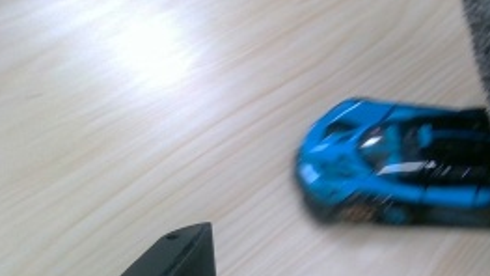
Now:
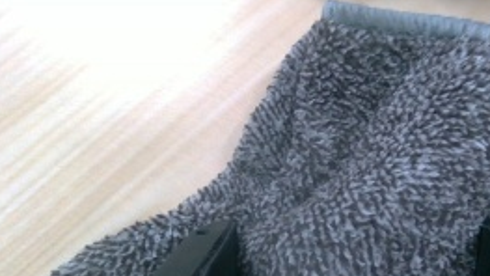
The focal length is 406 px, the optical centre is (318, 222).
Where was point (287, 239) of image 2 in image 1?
out of view
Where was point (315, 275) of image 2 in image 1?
out of view
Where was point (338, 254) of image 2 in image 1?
out of view
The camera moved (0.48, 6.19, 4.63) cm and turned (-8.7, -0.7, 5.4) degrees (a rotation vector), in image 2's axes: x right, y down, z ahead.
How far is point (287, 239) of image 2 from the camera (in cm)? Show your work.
Same point in image 1: out of view, so can't triangulate
Estimated depth ≈ 9.6 cm
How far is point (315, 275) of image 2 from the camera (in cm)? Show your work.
Same point in image 1: out of view, so can't triangulate
Estimated depth ≈ 9.1 cm
